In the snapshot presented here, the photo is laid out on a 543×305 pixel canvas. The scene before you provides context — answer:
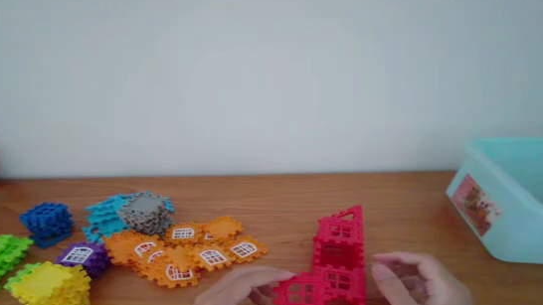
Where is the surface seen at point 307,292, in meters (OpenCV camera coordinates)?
(0.035, 0.168, 0.259)

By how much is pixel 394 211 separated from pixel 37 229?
0.560 metres

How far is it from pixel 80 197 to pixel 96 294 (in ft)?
0.931

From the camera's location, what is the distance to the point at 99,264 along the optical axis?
339 mm

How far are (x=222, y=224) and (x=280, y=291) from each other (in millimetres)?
214

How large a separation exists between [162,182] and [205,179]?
8.5 cm

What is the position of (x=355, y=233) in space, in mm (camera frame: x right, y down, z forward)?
(106, 133, 383)

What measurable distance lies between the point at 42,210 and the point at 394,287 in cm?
48.3

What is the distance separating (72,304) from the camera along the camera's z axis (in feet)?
0.899

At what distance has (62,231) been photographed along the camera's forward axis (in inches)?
16.61

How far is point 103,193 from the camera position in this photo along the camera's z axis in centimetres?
54.5

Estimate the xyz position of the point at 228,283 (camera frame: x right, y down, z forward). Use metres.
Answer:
(-0.036, 0.150, 0.244)

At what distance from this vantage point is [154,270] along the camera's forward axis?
1.130ft

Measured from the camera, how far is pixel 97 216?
1.500ft

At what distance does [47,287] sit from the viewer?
26.6cm

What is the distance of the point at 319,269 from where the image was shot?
319 millimetres

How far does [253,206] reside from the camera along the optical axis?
509 mm

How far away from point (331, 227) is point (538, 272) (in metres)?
0.260
